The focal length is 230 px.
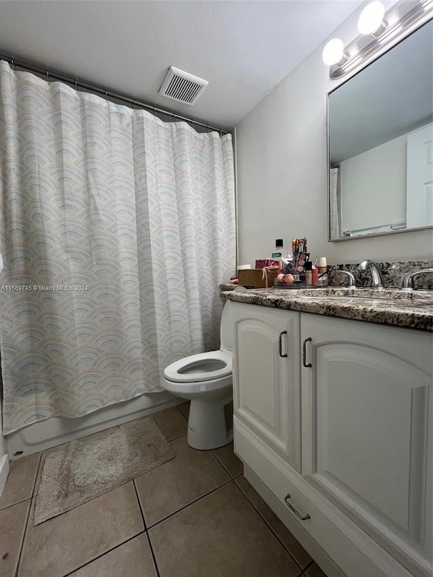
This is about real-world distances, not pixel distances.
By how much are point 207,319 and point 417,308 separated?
4.74 feet

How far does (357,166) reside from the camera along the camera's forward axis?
1101mm

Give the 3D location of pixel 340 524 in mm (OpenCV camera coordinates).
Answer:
(335, 637, 621)

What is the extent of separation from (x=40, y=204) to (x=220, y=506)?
1712mm

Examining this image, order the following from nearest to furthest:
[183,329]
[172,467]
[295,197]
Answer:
[172,467], [295,197], [183,329]

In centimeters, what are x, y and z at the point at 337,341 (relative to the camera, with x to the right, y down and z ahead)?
(32, 14, 60)

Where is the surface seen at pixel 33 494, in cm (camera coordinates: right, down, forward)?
(-85, 95, 106)

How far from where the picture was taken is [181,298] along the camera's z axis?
1.70 m

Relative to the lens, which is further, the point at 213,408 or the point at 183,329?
the point at 183,329

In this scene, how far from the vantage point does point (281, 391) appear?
781 millimetres

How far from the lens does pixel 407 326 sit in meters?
0.45

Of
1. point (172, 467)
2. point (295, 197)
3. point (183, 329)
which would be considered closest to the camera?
point (172, 467)

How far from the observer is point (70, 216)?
133cm

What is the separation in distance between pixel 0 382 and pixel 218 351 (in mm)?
1228

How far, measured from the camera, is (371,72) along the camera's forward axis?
1.02 meters

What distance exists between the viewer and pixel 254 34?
3.86 feet

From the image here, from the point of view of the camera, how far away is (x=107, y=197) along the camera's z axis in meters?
1.42

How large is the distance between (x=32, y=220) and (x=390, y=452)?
1724mm

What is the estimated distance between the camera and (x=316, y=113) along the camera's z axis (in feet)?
4.14

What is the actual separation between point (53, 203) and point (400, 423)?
1.71m

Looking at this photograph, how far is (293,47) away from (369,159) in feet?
2.59

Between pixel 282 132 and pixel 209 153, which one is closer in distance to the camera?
pixel 282 132

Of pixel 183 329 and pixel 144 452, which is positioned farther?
pixel 183 329
